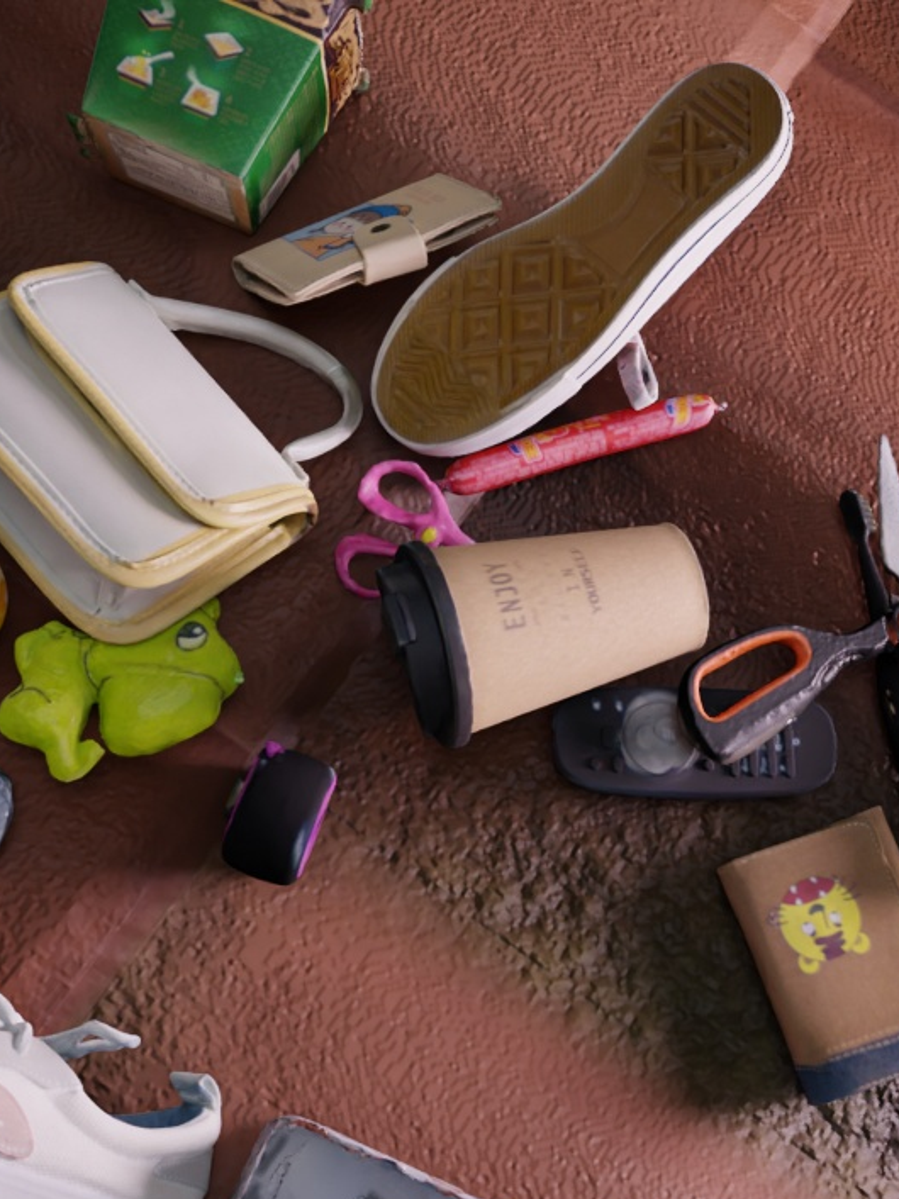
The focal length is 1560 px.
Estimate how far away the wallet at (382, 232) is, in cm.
74.1
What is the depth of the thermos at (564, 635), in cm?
69.3
